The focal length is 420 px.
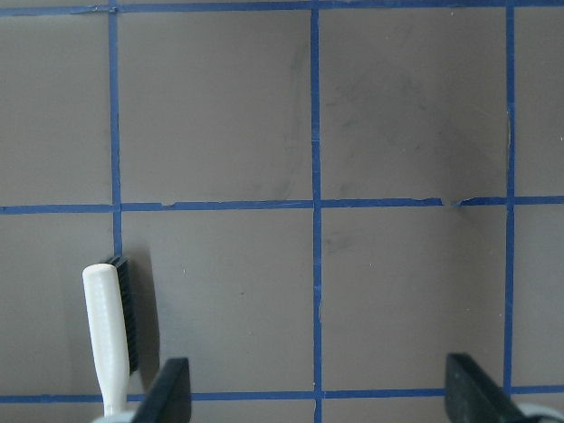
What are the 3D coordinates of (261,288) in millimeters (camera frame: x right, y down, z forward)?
(-26, 95, 516)

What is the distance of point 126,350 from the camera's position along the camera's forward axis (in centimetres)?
47.2

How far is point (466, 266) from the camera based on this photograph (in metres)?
0.512

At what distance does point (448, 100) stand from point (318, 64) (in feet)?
0.536

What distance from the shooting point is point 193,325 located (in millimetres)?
519

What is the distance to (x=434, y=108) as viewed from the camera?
19.78 inches

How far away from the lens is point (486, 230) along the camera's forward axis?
20.04 inches

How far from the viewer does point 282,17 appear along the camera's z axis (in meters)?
0.499

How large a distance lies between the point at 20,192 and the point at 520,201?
60.9 cm

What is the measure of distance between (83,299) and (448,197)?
18.31 inches

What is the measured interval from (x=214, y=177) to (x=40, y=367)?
32.3 cm

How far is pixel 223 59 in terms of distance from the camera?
0.502 meters

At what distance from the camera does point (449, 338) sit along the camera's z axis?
51.6cm

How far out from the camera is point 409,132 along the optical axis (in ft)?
1.654

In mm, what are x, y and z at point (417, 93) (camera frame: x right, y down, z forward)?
(164, -142, 502)

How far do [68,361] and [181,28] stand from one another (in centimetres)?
43.2

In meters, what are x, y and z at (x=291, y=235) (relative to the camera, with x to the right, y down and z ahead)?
(0.012, 0.030, 0.512)

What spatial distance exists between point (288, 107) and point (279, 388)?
0.346 m
